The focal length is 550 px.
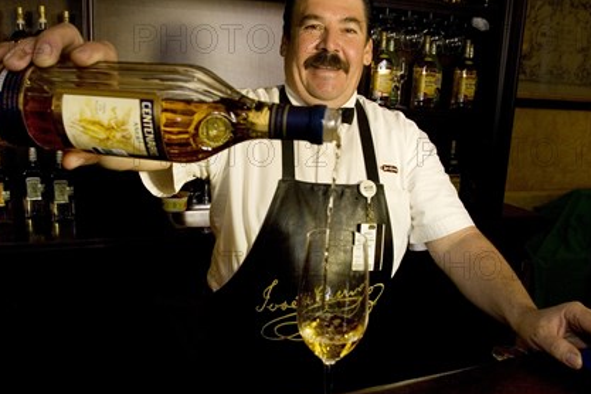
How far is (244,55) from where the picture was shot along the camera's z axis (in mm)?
2540

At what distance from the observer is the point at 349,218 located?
4.83 feet

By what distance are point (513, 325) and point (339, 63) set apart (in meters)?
0.80

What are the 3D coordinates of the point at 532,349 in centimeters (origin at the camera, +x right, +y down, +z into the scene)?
(46, 29, 109)

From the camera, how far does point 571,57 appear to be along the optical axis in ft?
11.0

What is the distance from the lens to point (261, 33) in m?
2.53

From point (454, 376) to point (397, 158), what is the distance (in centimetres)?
79

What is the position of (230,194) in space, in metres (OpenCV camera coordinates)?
(-0.18, -0.01, 1.49)

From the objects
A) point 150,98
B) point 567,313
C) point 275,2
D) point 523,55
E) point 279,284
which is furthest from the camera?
point 523,55

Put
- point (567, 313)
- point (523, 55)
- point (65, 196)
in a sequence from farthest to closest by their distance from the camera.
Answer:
point (523, 55), point (65, 196), point (567, 313)

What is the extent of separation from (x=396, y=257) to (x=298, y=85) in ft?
1.85

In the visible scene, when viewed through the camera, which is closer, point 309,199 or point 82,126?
point 82,126

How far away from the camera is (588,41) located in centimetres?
341

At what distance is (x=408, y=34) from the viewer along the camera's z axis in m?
2.62

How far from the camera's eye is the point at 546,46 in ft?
10.7

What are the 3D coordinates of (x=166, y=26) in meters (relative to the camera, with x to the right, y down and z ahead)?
(-0.56, -0.74, 2.37)

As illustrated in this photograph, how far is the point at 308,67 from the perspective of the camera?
156 cm

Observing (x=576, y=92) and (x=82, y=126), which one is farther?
(x=576, y=92)

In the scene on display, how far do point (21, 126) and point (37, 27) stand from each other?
153 cm

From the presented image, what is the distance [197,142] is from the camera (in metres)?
0.93

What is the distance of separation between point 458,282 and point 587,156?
2.76 metres

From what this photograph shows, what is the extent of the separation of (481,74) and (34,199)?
2137mm

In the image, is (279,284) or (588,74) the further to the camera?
(588,74)
